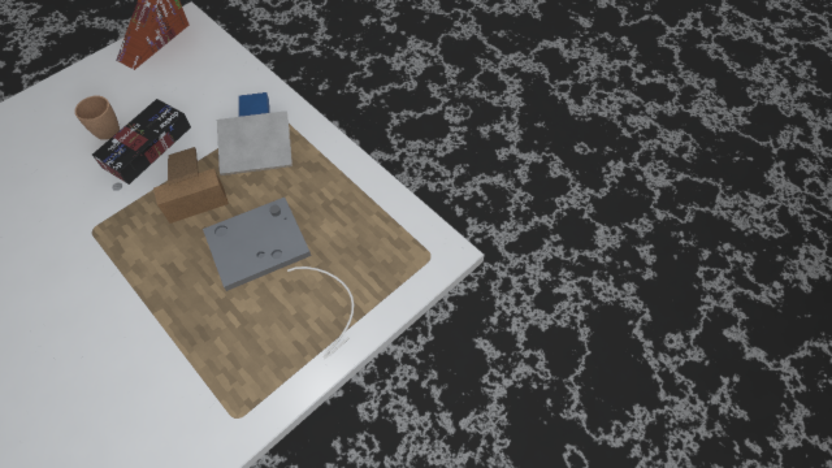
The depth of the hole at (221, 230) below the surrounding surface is 0.6 centimeters.
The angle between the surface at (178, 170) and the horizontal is 28°.
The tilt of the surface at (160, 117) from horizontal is 0°.
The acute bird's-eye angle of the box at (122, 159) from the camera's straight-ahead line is 34°.
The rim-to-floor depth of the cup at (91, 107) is 6.0 centimeters.
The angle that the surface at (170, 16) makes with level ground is 90°.
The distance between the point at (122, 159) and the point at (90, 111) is 15.3 centimeters.
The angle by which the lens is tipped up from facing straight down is 31°.
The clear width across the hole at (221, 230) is 2.3 centimeters.
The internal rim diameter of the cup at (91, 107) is 5.6 centimeters.
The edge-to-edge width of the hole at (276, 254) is 1.8 centimeters.
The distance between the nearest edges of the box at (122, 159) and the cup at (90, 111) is 3.0 centimeters.
